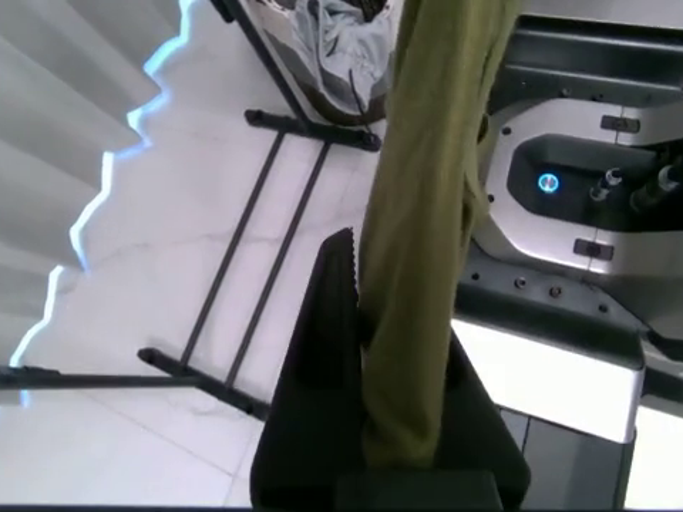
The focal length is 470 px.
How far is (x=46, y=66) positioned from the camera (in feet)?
3.596

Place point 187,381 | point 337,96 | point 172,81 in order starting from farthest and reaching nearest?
1. point 172,81
2. point 187,381
3. point 337,96

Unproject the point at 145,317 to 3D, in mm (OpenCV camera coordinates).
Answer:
(-534, 170, 1239)

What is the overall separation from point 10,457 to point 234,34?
4.563 ft

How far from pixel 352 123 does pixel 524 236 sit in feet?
2.928

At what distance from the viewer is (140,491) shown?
1.107 meters

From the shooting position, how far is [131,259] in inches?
51.26

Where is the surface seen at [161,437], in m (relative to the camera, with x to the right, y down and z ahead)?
(-0.451, 0.455, 1.133)

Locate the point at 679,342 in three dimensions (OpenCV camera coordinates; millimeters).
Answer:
(245, 62, 344)

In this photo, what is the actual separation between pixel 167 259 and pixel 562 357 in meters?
1.144

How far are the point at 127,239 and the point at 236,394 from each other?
1.903ft

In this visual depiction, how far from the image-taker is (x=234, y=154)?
51.82 inches

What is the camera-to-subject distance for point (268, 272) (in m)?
1.189

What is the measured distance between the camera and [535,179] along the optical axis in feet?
1.294

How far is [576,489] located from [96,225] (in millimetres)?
1409

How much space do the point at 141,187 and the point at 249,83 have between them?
0.449 metres

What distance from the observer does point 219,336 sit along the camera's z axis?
1171 millimetres

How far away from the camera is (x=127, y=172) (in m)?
1.391

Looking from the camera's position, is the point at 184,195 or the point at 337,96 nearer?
the point at 337,96

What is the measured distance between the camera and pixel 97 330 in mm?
1263

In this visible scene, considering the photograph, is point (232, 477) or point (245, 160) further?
point (245, 160)

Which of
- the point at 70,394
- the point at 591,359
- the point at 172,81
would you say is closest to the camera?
the point at 591,359
